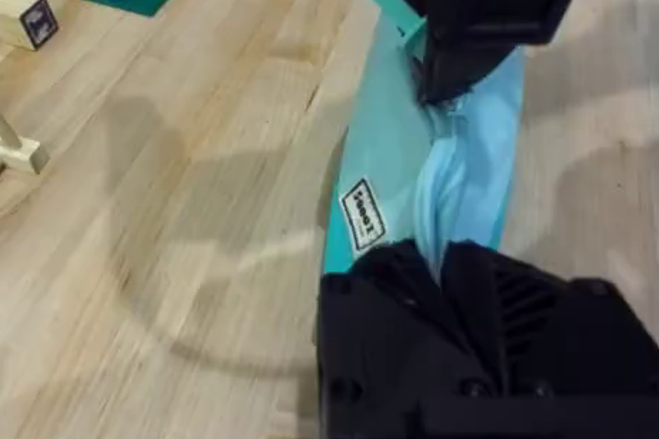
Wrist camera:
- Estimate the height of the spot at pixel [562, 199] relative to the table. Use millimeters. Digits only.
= 0
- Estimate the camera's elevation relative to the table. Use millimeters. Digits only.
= 258
